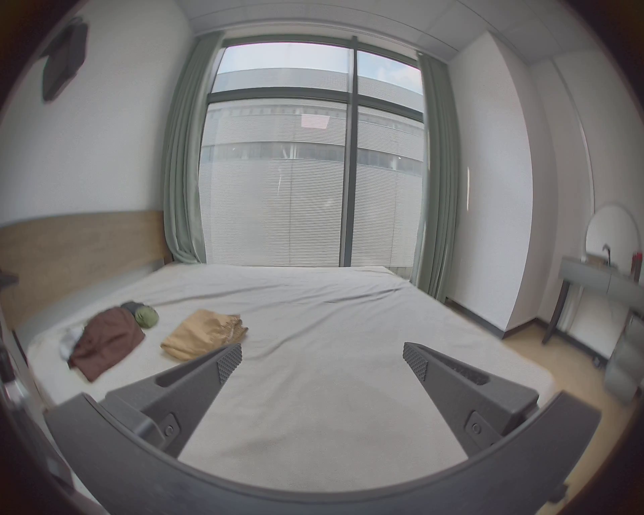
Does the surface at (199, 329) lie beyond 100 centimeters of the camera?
No

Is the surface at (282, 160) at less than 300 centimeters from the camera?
Yes

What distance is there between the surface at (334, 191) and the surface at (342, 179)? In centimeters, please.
14.0

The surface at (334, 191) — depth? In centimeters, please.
154.3

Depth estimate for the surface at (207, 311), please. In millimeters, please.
606

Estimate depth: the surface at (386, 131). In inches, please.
54.6

